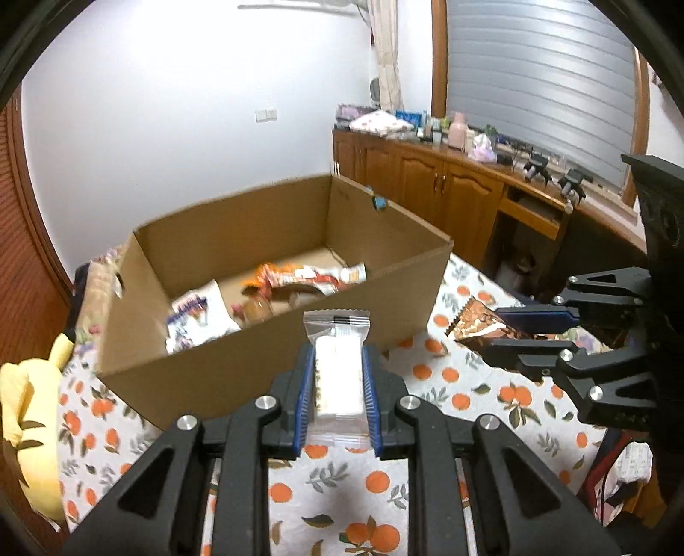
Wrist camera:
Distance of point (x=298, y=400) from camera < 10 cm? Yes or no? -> Yes
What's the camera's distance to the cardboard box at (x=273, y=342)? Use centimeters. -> 16.8 cm
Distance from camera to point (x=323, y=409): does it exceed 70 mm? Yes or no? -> Yes
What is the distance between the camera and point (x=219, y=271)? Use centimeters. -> 35.9 cm
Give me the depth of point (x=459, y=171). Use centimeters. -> 120.5 cm
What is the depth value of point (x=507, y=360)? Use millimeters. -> 115 mm
